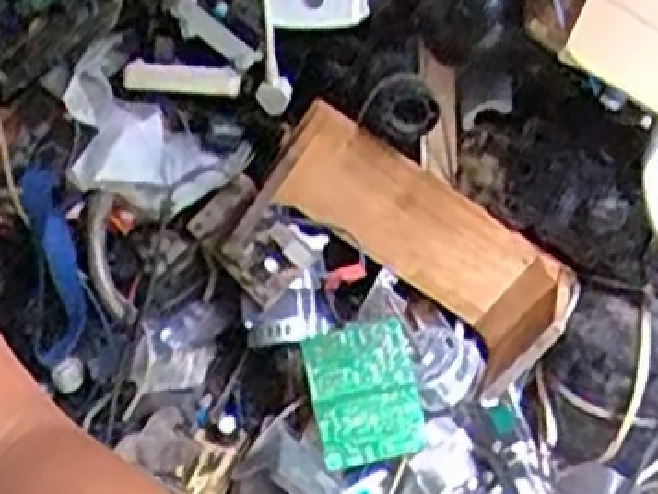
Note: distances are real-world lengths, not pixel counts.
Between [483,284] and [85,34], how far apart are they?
443 mm

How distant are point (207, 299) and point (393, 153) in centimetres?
24.5

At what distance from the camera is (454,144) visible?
1.010 m

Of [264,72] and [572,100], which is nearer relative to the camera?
[572,100]

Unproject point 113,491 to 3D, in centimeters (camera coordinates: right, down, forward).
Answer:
(-5.1, 5.8, 25.3)

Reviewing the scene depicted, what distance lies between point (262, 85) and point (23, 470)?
80.4cm

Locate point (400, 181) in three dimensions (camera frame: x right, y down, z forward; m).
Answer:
(0.067, -0.061, 1.002)

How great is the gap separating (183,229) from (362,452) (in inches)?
11.86

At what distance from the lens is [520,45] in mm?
984

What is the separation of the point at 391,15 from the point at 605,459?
45.4cm

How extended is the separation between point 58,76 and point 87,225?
0.141 metres

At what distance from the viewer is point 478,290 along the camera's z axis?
1014 millimetres

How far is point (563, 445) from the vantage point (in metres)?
1.018

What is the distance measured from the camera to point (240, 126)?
41.38 inches

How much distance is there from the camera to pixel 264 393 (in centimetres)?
104.0

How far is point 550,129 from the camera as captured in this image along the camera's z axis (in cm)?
98.0

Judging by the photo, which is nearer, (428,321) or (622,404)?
(622,404)

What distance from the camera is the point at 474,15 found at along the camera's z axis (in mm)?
957

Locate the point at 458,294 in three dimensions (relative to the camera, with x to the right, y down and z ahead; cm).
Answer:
(12.3, 4.5, 102.6)

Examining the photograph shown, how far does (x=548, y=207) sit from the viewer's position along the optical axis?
1.033 m

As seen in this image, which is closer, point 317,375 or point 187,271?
point 317,375
